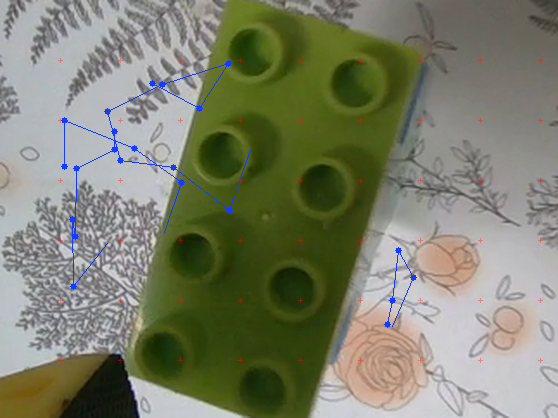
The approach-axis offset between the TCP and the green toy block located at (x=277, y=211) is 0.02 meters.
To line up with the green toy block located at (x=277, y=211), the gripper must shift left.
